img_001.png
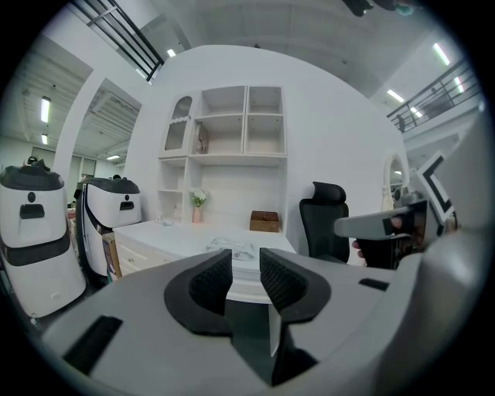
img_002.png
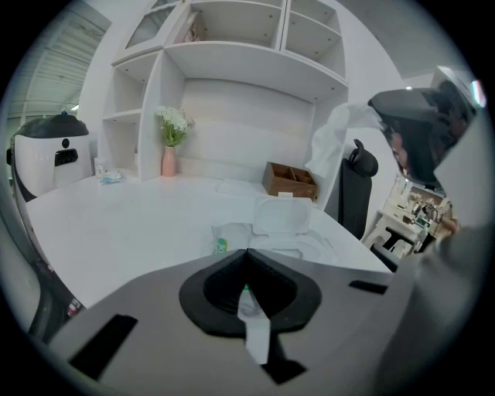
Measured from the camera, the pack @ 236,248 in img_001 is 412 mm away.
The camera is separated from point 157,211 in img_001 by 781 mm.
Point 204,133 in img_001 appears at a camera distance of 909 mm.
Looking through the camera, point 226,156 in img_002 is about 555 mm away.
